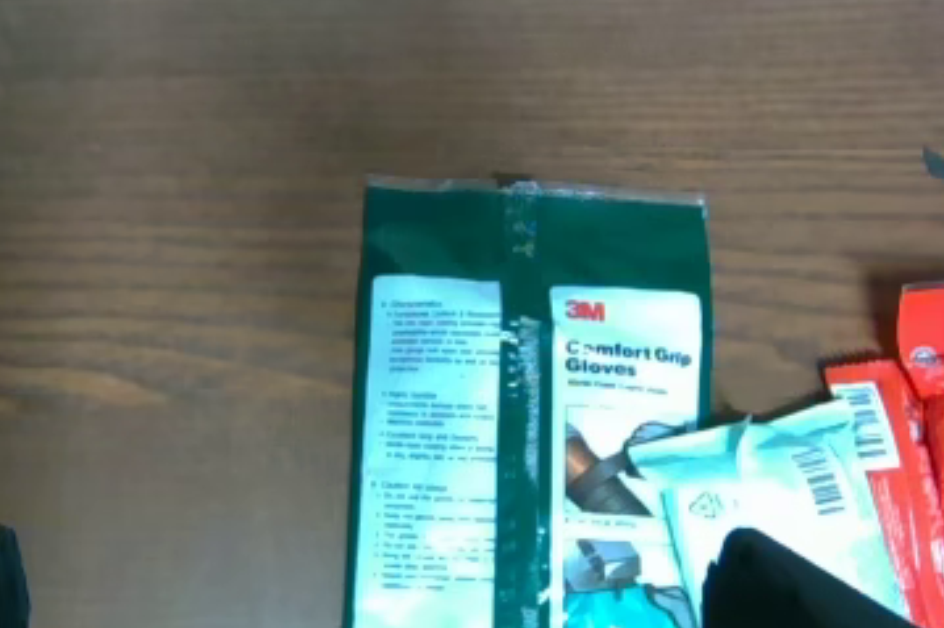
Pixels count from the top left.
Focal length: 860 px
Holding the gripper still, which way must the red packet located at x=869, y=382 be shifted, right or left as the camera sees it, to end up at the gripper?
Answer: left
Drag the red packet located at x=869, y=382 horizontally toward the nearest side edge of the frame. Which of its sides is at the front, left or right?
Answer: right
